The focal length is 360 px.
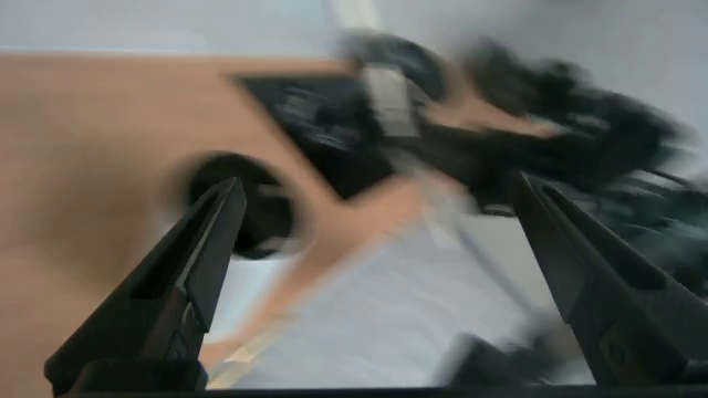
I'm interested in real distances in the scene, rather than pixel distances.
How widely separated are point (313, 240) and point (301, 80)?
1.734 feet

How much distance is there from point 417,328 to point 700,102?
1.647 m

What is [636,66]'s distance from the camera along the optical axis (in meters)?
1.687

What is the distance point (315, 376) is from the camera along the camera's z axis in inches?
52.57

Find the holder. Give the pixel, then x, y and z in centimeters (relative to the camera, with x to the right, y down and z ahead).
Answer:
(267, 208), at (-8.7, 0.7, 36.9)

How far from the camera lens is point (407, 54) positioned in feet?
3.924

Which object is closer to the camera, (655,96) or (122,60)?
(122,60)

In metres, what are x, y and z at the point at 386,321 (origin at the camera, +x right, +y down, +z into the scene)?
(0.161, 0.560, 1.687)

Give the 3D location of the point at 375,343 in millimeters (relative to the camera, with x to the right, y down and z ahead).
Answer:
(103, 624, 1583)

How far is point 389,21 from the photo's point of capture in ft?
4.239

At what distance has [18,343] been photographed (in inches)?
13.77

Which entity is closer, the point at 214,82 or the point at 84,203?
the point at 84,203

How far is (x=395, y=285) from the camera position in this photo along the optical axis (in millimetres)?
1834

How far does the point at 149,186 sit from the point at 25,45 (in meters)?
0.324

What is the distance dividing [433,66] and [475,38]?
79.5cm

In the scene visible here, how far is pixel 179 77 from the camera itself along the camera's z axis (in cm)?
72.6

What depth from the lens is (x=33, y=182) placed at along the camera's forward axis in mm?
450

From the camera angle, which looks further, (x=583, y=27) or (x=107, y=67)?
(x=583, y=27)
